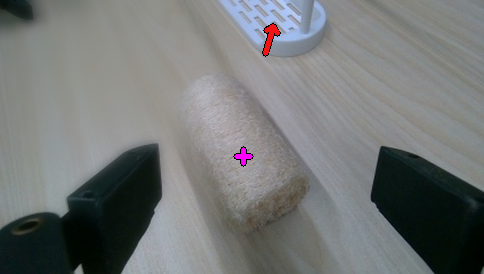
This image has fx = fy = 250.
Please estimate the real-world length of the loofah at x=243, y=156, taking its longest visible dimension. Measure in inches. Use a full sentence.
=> The maximum extent of the loofah at x=243, y=156 is roughly 3.5 in.
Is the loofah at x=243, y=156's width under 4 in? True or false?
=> True.
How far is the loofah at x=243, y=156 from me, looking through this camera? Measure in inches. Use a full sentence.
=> The picture puts the loofah at x=243, y=156 at a depth of 4.5 in.
